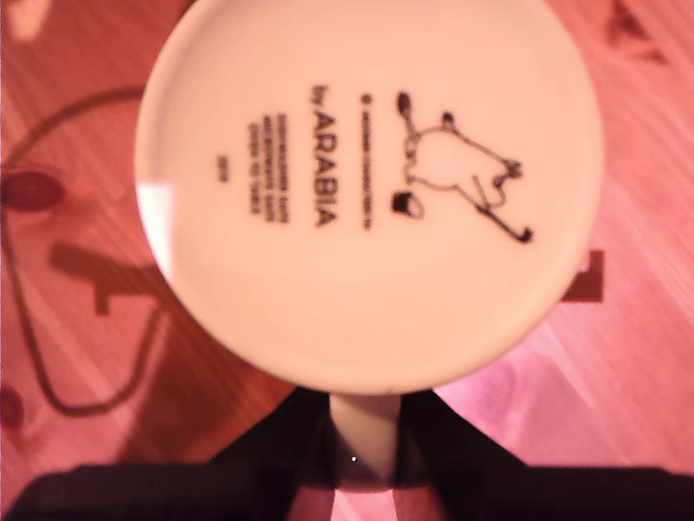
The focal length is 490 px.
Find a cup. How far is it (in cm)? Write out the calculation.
Location: (370, 174)
Edges: (150, 242), (588, 242)
Apparent size = 588 - 150 = 438 px
Physical size ≈ 6.7 cm
Depth = focal length * physical size / apparent size = 490 * 6.7 / 438 = 7.5 cm
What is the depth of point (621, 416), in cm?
18.3
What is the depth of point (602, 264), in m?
0.181
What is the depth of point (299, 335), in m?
0.076
